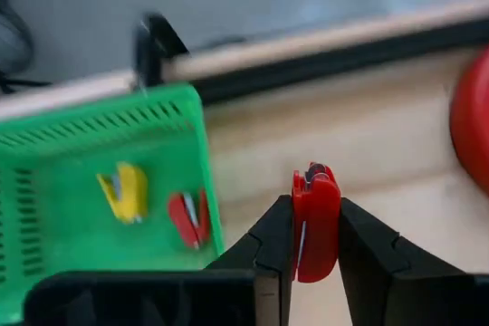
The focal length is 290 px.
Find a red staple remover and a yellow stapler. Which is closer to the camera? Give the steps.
Red staple remover: at (316, 195), depth: about 9.0 cm
Yellow stapler: at (125, 186), depth: about 20.4 cm
Compare the depths: 9.0 < 20.4
Closer: red staple remover
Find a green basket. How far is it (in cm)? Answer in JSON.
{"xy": [61, 232], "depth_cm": 21.6}
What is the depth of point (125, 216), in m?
0.203
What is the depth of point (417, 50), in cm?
23.4
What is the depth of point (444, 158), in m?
0.226
